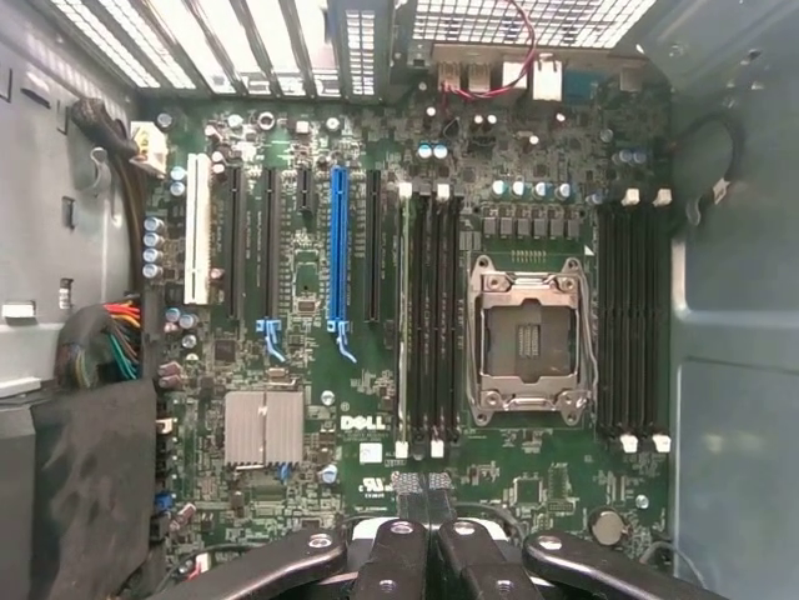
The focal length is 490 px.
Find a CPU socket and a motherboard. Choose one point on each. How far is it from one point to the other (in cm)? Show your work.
CPU socket: pixel (528, 334), depth ≈ 30.2 cm
Motherboard: pixel (390, 300), depth ≈ 30.0 cm
Difference in the image plane ≈ 8.7 cm
Depth difference = 30.2 - 30.0 = 0.2 cm
Straight-line distance = √(difference in the image plane² + depth difference²) = √(8.7² + 0.2²) = 8.7 cm
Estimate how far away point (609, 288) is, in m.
0.306
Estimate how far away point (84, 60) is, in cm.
24.2
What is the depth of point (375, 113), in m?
0.302
